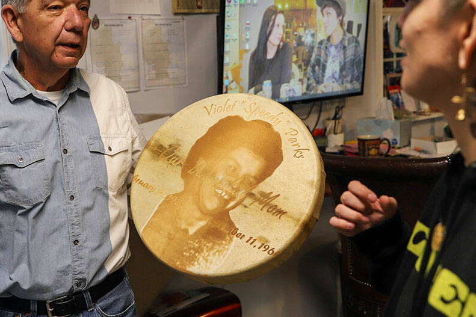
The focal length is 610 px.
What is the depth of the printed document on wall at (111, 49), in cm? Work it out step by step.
Opposite edges: (124, 16), (127, 91)
Real span ≈ 32.1 cm
Span in the image = √((127 - 124)² + (91 - 16)²) = 75 px
Depth = focal length × real span / span in the image = 610 × 32.1 / 75 = 261.1 cm
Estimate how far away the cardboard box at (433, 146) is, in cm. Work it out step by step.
Opposite edges: (410, 146), (456, 146)
Real span ≈ 27.3 cm
Span in the image = 456 - 410 = 46 px
Depth = focal length × real span / span in the image = 610 × 27.3 / 46 = 362.0 cm
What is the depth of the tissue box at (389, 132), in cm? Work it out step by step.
Opposite edges: (357, 131), (411, 133)
Real span ≈ 31.7 cm
Span in the image = √((411 - 357)² + (133 - 131)²) = 54 px
Depth = focal length × real span / span in the image = 610 × 31.7 / 54 = 358.1 cm
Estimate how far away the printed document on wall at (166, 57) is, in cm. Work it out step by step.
Opposite edges: (161, 16), (164, 87)
Real span ≈ 32.2 cm
Span in the image = √((164 - 161)² + (87 - 16)²) = 71 px
Depth = focal length × real span / span in the image = 610 × 32.2 / 71 = 276.6 cm
